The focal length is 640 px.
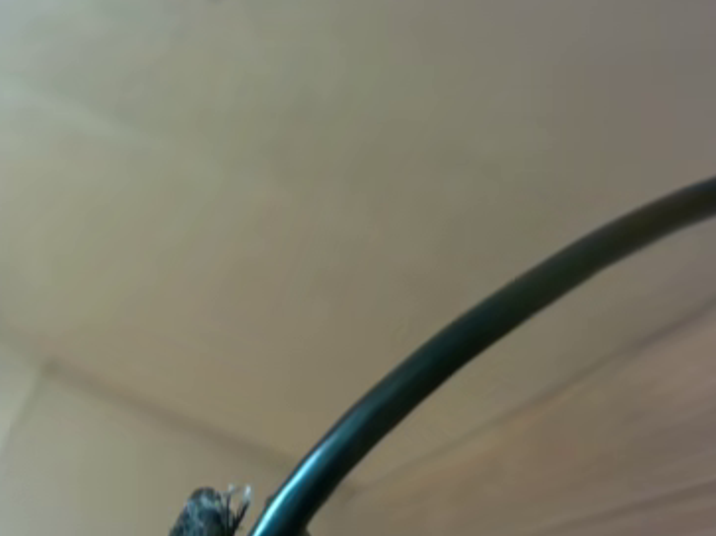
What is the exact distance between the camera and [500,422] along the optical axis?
3.005 feet

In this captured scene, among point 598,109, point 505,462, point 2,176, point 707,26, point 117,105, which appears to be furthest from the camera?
point 505,462

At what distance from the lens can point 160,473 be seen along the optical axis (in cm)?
120.4

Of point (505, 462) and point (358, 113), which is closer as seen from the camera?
point (358, 113)

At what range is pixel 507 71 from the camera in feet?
1.613

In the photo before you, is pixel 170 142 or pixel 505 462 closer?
pixel 170 142

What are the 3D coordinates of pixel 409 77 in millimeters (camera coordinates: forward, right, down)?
(508, 37, -146)

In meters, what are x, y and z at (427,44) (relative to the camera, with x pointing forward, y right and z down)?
(0.484, 0.048, -0.162)

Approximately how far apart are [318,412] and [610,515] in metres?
0.492

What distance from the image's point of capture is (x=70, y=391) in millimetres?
1215

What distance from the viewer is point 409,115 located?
53.8 centimetres

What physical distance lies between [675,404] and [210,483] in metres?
0.879

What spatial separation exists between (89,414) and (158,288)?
507mm

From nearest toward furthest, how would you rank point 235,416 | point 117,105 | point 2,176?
point 117,105 → point 2,176 → point 235,416

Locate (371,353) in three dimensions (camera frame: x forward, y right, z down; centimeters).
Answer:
(85.2, 1.5, 11.3)

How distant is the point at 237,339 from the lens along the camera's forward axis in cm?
91.7

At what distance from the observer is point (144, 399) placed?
4.020ft

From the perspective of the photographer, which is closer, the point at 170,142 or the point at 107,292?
the point at 170,142

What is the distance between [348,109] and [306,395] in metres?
0.572

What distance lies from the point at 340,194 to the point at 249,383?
501 mm

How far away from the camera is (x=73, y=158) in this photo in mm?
677

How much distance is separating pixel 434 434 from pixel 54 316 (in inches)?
25.70

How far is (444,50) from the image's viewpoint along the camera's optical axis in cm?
48.5
